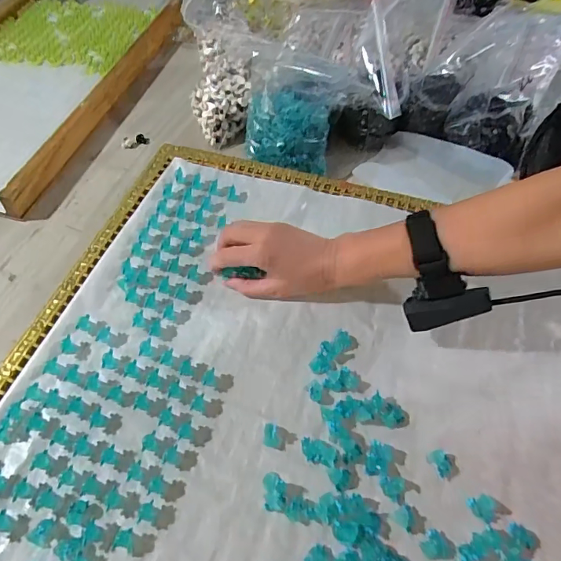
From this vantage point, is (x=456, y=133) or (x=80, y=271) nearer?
(x=80, y=271)

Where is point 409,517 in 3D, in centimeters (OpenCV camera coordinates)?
(9.6, 18.1, 36.6)

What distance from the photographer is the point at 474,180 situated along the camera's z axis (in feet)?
1.963

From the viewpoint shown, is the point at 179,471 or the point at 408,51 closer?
the point at 179,471

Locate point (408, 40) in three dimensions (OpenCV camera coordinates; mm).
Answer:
(197, -381, 704)

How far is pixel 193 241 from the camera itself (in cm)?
50.5

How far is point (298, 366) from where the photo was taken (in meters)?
0.436

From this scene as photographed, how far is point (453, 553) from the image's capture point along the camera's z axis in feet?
1.195

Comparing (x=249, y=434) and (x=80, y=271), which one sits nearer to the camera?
(x=249, y=434)

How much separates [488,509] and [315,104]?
18.81 inches

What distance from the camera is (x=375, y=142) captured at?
651 mm

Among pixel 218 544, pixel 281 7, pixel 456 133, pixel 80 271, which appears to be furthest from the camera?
pixel 281 7

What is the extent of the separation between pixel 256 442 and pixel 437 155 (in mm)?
451

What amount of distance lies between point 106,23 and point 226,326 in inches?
26.41

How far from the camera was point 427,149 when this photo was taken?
0.632 meters

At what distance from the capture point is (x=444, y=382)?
432 mm

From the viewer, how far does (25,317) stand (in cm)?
51.8

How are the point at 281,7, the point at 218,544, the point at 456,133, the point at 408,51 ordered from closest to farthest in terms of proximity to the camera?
the point at 218,544, the point at 456,133, the point at 408,51, the point at 281,7

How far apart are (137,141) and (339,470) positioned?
53.0 cm

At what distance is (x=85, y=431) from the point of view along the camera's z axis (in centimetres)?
39.2

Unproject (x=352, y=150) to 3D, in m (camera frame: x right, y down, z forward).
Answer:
(0.101, -0.192, 0.653)

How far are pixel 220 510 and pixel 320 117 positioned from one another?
1.538 ft

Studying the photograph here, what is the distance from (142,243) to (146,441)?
21.9 centimetres
